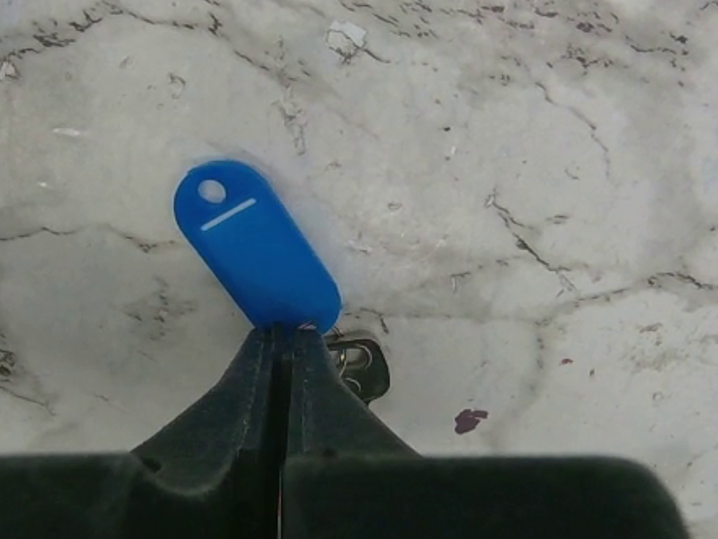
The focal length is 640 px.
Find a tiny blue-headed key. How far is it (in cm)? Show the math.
Location: (231, 215)
Edges: (218, 277), (295, 226)
Size in the image = sqrt((295 - 218)**2 + (277 - 226)**2) = 92 px
True size ~ 2.1 cm
Depth = focal length * true size / size in the image = 640 * 2.1 / 92 = 14.6 cm
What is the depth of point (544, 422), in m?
0.177
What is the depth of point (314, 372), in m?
0.111
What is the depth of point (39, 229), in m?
0.138
